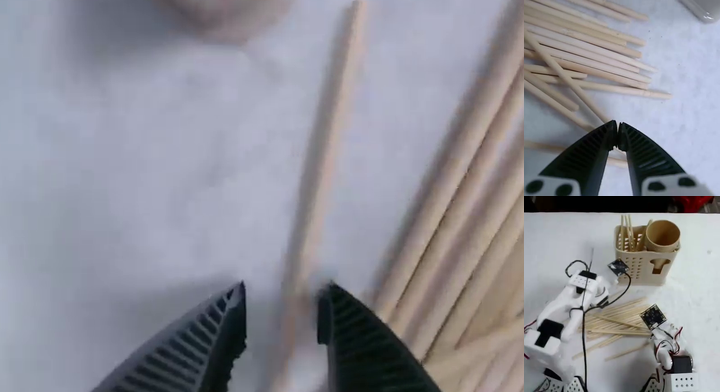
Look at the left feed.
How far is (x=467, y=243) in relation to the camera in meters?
0.131

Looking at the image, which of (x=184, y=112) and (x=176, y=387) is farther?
(x=184, y=112)

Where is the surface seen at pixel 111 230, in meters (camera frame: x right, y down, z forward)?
(-0.051, 0.012, 0.139)

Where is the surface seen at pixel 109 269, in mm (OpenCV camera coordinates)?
(-53, 26, 143)

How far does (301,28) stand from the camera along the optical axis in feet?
0.390

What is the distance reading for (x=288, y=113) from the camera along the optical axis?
0.413 ft

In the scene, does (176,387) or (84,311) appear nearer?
(176,387)

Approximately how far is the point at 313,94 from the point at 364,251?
0.054 metres

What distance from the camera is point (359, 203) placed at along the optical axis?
0.132 m

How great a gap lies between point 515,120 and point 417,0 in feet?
0.149

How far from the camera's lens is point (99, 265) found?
0.467 ft

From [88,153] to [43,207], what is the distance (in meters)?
0.025

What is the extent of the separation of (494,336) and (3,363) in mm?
180

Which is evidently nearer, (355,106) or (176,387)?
(176,387)

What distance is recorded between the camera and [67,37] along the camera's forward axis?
0.125m

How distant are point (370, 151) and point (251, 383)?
9.9cm

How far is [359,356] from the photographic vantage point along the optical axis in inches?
3.55

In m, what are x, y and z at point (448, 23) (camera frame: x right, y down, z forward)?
(0.053, -0.049, 0.115)

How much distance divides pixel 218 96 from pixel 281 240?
0.051 metres

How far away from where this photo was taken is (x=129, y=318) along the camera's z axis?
0.482ft

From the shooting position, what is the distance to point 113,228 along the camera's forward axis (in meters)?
0.139
